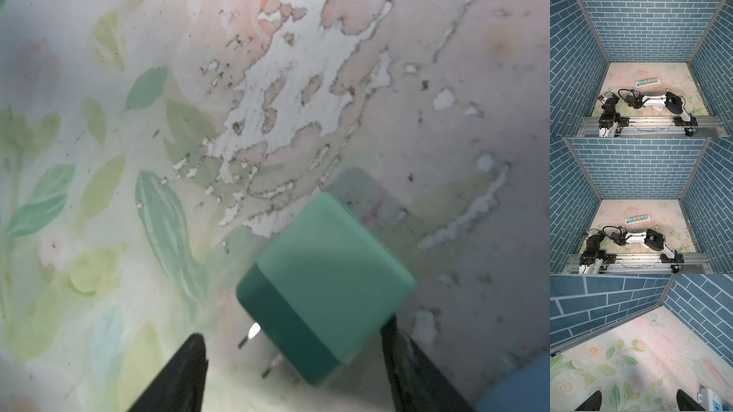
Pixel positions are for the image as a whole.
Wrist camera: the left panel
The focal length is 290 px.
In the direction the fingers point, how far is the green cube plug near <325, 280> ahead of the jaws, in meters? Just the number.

0.006

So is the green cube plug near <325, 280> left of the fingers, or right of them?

right

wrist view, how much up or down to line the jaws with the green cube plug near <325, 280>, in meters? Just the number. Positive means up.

0.021

